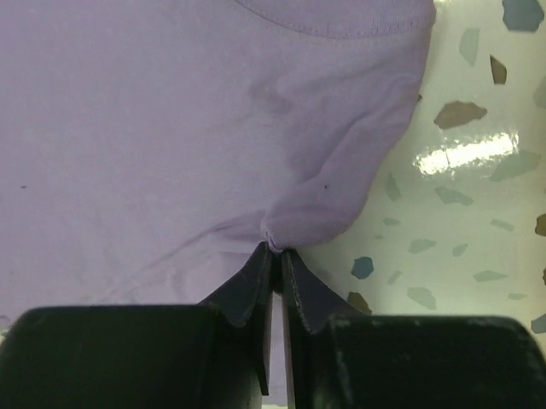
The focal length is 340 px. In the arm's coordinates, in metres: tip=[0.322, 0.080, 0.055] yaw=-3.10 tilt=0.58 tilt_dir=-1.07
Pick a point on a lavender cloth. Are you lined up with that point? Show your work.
Lavender cloth: pixel (179, 134)
Going straight down, the gripper lands at: (294, 222)
Offset right in the picture ≈ -0.070 m
Offset up in the picture ≈ 0.042 m
Picture right, in the arm's axes = (cos(yaw), sin(yaw)) = (cos(-3.10), sin(-3.10)) = (-0.999, -0.042)
Picture up, in the arm's axes = (-sin(yaw), cos(yaw)) = (0.042, -0.999)
Move = offset right × picture right + offset up × picture up = -0.070 × (-0.999, -0.042) + 0.042 × (0.042, -0.999) = (0.072, -0.039) m
Target = tip + move = (0.322, 0.080) + (0.072, -0.039) = (0.394, 0.041) m
Length of the move = √(0.072² + (-0.039)²) = 0.082 m
Lined up (within 0.02 m)? 0.082 ≥ 0.02, so no
